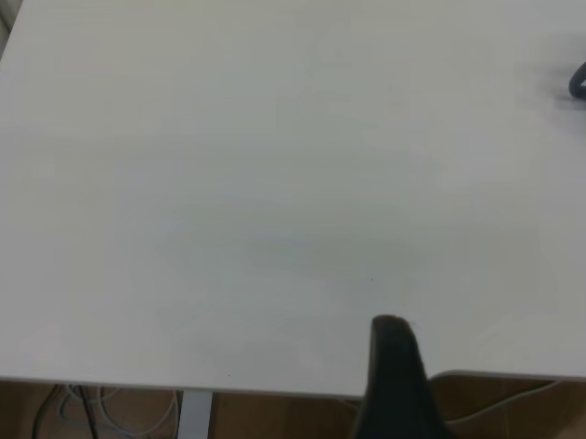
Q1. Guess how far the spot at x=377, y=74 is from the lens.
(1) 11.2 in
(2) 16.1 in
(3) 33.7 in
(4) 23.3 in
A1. (4)

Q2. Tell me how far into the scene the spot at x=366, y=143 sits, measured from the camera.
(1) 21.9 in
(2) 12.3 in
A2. (1)

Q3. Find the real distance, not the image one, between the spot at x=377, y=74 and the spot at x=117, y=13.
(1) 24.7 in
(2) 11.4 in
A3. (2)

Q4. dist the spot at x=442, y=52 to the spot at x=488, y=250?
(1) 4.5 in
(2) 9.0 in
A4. (2)

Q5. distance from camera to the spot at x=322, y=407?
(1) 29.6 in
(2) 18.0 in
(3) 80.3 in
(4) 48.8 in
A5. (4)

